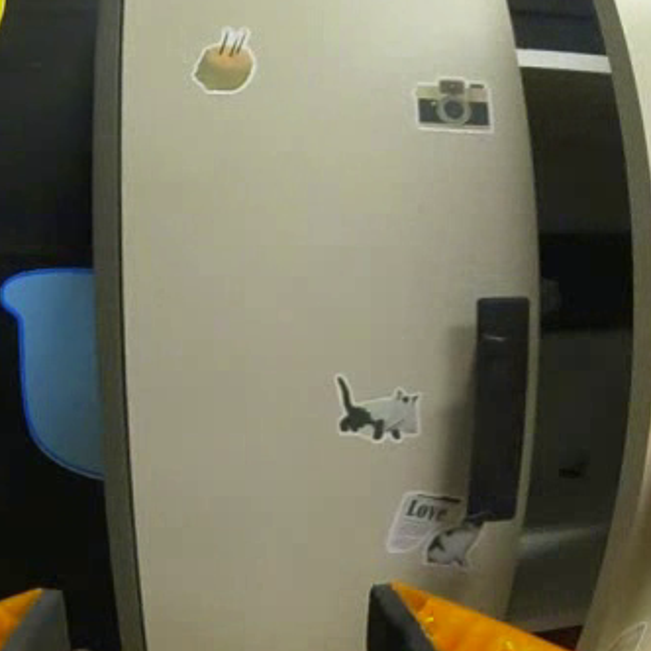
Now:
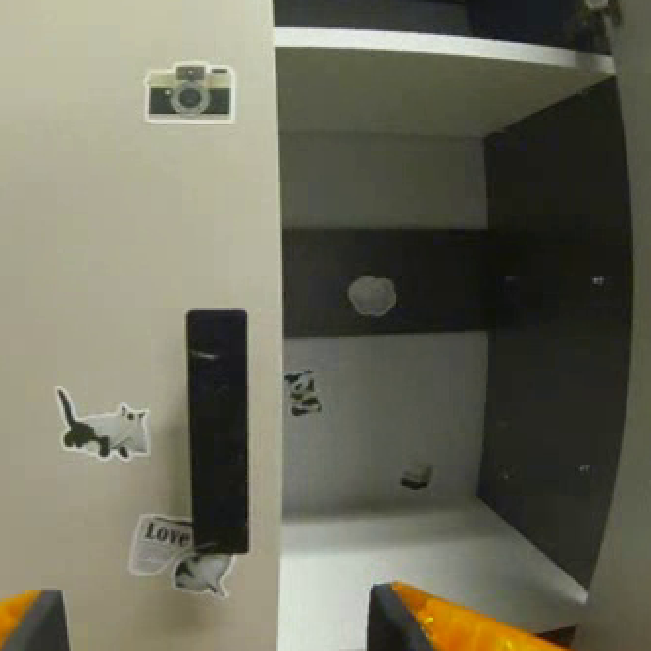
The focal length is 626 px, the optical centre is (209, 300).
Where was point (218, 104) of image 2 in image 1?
[478, 116]
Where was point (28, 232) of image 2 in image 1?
[310, 228]
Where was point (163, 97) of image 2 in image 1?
[430, 107]
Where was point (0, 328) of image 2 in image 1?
[282, 319]
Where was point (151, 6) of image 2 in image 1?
[403, 22]
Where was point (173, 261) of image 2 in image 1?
[445, 258]
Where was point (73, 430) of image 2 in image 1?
[350, 415]
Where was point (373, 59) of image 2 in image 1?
[576, 78]
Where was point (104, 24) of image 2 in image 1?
[364, 36]
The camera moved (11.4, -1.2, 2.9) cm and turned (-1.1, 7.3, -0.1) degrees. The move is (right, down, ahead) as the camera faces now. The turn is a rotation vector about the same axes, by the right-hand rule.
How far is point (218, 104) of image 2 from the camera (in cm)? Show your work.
Match in image 1: (478, 116)
Lens distortion: too large to triangulate
Depth ≈ 33.4 cm
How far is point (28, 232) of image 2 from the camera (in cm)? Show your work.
Match in image 1: (310, 228)
Lens distortion: too large to triangulate
Depth ≈ 33.8 cm
